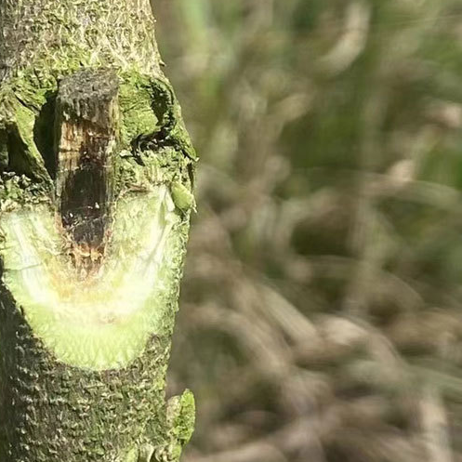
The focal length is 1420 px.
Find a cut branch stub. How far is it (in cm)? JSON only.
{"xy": [87, 160], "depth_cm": 16.4}
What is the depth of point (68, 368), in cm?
16.5
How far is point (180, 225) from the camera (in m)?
0.171
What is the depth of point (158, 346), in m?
0.170
